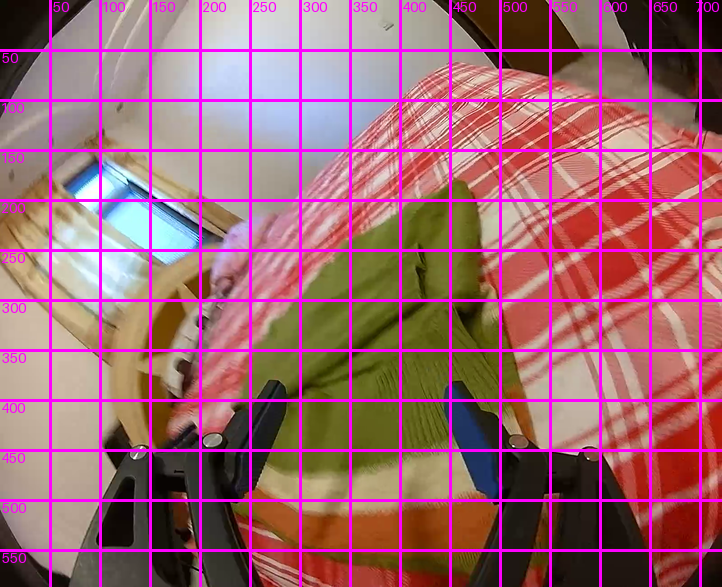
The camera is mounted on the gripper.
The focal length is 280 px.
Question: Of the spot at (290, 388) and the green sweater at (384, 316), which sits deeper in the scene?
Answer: The spot at (290, 388)

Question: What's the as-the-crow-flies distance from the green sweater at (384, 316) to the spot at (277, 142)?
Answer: ~2.259 metres

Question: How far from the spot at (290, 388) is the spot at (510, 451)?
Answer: ~0.289 metres

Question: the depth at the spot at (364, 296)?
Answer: ~0.307 metres

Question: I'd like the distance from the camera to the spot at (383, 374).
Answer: ~0.234 metres

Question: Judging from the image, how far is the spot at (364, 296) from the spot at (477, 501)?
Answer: ~0.233 metres

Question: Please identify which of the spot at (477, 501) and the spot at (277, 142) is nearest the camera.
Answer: The spot at (477, 501)

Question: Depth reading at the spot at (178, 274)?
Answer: ~1.555 metres

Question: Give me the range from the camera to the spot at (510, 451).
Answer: ~0.068 metres

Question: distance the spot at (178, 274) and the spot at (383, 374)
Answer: ~1.853 metres

